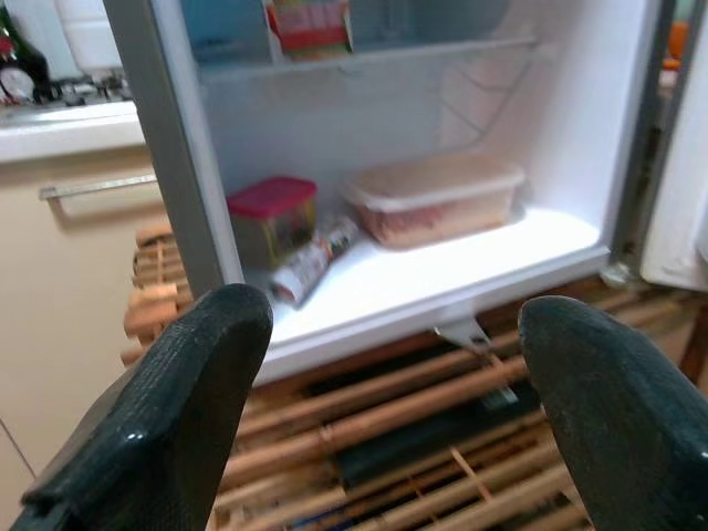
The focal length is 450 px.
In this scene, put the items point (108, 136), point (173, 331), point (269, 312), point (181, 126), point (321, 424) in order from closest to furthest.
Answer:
point (173, 331) → point (269, 312) → point (181, 126) → point (321, 424) → point (108, 136)

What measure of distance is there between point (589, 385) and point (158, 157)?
26.4cm

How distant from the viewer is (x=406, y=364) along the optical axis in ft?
1.32

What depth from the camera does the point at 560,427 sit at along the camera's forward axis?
0.09m

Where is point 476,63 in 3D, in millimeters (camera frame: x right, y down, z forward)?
(144, -244, 541)

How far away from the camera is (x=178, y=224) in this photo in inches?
11.45

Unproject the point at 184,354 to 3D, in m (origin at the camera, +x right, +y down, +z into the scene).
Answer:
(-0.026, 0.013, 0.067)

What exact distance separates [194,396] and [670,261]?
1.484ft

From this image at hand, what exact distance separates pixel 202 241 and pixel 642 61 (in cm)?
38.4

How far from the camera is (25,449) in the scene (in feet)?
2.55

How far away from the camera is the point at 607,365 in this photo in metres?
0.07

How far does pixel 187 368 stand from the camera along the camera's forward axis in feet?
0.21

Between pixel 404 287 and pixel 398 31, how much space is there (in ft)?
1.31

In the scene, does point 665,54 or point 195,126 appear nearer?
point 195,126

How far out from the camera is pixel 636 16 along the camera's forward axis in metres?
0.37

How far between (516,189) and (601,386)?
0.48 meters

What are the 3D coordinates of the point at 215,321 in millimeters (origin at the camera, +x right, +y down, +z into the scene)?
(-24, 10, 77)

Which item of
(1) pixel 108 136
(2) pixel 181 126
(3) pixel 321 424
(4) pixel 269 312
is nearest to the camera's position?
(4) pixel 269 312

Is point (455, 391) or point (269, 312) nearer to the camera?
point (269, 312)

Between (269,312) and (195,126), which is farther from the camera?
(195,126)

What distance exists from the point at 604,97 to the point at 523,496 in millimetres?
395

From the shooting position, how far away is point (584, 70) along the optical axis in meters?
0.42

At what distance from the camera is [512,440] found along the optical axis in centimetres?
52.7
